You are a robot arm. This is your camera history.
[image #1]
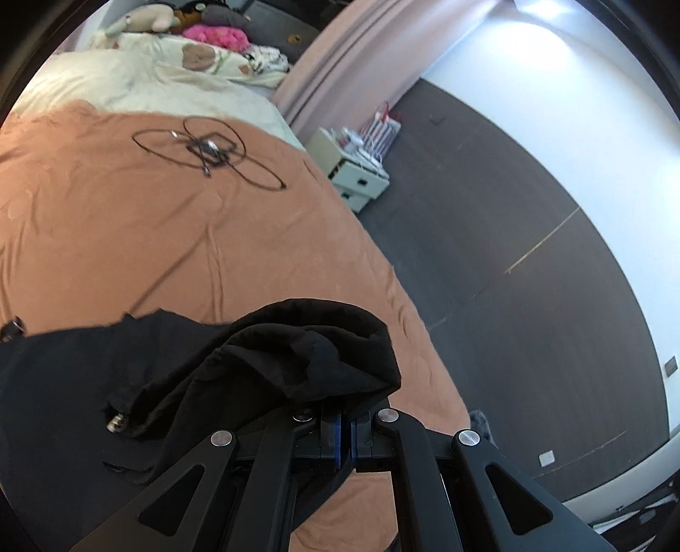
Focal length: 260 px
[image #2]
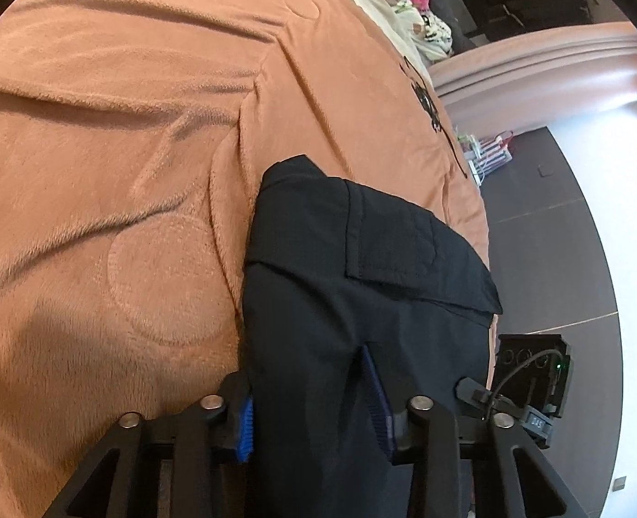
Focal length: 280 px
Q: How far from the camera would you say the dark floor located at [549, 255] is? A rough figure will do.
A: 1.1 m.
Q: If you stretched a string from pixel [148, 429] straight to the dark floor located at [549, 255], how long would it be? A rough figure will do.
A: 1.7 m.
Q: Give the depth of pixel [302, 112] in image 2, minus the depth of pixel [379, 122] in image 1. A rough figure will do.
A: -1.1 m.
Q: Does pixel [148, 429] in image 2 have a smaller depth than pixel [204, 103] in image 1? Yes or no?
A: Yes.
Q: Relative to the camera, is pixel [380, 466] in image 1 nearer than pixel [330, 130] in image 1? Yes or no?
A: Yes.
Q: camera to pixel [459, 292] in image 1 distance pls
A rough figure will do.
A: 1.2 m.
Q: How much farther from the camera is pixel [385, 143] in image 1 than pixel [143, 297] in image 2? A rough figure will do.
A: 1.2 m.
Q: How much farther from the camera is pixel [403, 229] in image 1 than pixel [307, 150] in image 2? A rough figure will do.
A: 1.2 m.
